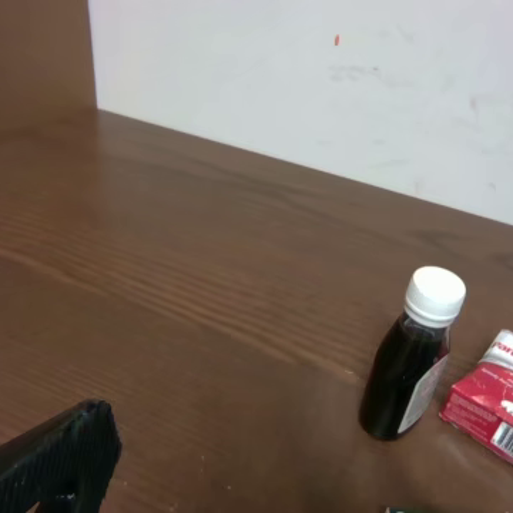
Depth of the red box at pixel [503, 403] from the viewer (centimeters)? 28.6
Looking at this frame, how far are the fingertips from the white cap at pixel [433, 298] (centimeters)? 15.5
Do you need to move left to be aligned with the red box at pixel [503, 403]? no
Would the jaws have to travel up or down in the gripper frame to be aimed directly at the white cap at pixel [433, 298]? down
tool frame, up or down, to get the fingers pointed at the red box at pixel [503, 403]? down
